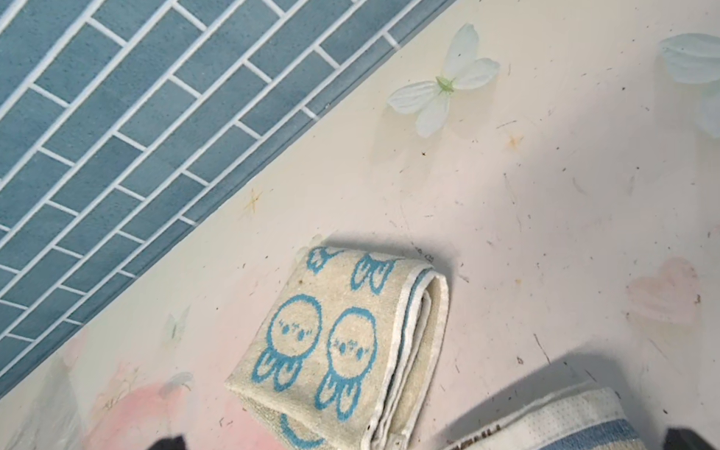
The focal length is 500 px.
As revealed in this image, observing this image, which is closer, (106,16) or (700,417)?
(700,417)

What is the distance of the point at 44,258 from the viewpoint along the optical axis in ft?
2.213

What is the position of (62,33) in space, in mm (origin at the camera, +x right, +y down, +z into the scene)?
(-269, -165, 471)

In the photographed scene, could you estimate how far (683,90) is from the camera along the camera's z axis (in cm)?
28.6

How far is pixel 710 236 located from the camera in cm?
24.9

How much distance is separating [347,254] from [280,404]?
10.9cm

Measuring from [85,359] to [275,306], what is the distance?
1.304 feet

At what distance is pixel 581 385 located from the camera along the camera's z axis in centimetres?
24.6

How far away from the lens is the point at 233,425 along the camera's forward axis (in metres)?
0.448

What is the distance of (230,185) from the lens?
0.638 m

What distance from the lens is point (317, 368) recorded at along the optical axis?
374 millimetres

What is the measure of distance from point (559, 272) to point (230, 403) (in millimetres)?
306

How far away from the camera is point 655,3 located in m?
0.321

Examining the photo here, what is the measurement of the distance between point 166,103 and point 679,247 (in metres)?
0.493

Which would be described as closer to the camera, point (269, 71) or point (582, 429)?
point (582, 429)

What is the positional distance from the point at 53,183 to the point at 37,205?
1.51 inches

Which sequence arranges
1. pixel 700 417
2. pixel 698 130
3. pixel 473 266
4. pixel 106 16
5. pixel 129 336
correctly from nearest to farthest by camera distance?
pixel 700 417, pixel 698 130, pixel 473 266, pixel 106 16, pixel 129 336

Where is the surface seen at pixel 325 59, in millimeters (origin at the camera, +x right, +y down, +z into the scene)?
(-35, -168, 531)

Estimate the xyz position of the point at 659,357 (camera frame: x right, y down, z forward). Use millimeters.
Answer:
(154, 63, 247)

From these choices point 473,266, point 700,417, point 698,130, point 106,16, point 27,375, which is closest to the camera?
point 700,417

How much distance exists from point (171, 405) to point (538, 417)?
39.1 cm

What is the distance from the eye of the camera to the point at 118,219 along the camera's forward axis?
64.9 centimetres

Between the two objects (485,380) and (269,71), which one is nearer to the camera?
(485,380)
